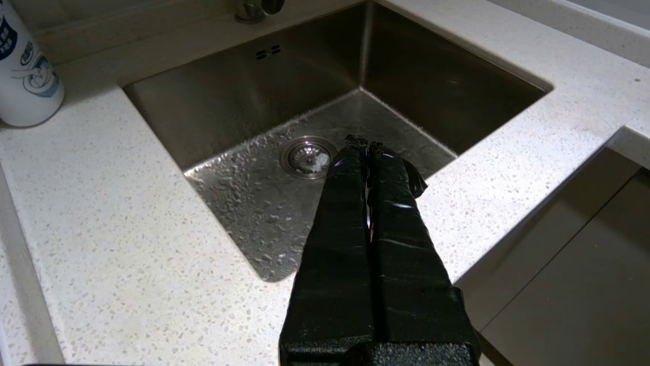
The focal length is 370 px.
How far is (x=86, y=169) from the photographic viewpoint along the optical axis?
16.32 inches

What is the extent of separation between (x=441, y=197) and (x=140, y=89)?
456 millimetres

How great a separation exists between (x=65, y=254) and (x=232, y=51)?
1.332 feet

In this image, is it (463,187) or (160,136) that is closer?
(463,187)

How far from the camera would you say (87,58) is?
0.560 meters

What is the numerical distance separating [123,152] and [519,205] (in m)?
0.450

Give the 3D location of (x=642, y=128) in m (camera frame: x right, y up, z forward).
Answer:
(0.420, 0.072, 0.480)

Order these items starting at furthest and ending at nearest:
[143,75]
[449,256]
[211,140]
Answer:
[211,140]
[143,75]
[449,256]

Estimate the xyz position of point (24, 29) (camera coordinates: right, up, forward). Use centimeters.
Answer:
(-35.0, 17.8, 42.8)

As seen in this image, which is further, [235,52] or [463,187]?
[235,52]

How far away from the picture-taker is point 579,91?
53.2 centimetres

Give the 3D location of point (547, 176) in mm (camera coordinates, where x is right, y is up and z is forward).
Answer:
(256, 7, 420)

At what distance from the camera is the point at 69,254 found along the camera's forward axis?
0.345m

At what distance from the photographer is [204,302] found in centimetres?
31.5

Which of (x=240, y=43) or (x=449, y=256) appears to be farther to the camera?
(x=240, y=43)

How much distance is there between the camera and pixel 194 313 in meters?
0.308

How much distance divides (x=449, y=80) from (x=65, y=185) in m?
0.618

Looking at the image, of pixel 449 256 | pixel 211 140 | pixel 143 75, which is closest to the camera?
pixel 449 256

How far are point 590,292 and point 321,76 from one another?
66.8 centimetres

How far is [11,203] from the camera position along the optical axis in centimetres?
38.2

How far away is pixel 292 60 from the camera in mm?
709

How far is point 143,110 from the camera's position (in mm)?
566

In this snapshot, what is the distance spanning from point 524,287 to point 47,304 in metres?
0.847
